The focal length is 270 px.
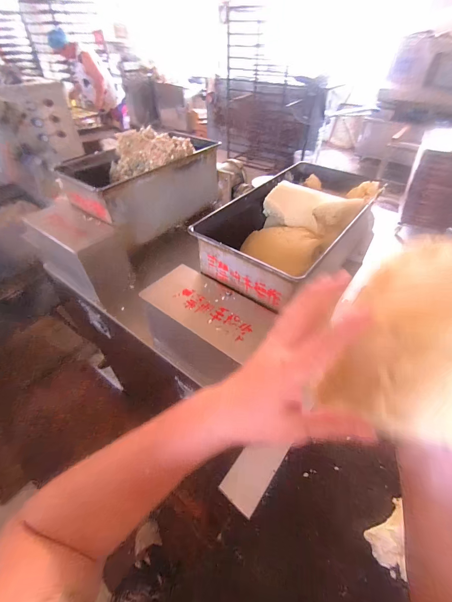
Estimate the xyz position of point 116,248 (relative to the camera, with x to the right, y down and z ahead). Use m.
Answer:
(-0.319, -0.152, 0.773)

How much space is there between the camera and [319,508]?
604 millimetres

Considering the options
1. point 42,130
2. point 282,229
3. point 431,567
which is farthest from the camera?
point 42,130

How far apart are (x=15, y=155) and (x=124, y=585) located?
2061 mm

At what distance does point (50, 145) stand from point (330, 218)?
191.0 cm

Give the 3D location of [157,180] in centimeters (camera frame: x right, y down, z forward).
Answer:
(-19.9, -35.2, 77.7)

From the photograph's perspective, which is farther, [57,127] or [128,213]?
[57,127]

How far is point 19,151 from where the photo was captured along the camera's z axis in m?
1.58

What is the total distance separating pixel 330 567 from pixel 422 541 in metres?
0.43

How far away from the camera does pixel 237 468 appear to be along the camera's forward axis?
0.63m

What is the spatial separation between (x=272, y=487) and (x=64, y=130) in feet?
7.35

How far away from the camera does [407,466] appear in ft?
0.85

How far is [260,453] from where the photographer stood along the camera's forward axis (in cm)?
64.6

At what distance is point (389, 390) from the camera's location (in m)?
0.22

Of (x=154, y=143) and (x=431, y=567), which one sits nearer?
(x=431, y=567)

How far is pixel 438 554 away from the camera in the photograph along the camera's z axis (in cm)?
24.7

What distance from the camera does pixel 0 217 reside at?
1.43 metres

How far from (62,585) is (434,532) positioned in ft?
1.07

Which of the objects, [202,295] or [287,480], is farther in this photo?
[287,480]

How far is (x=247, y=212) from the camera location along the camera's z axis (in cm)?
63.3

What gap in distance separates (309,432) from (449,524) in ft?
0.59

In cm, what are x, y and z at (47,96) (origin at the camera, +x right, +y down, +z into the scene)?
(-108.2, -124.2, 161.3)

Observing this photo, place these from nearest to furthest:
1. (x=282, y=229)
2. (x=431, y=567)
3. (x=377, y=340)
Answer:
(x=377, y=340), (x=431, y=567), (x=282, y=229)
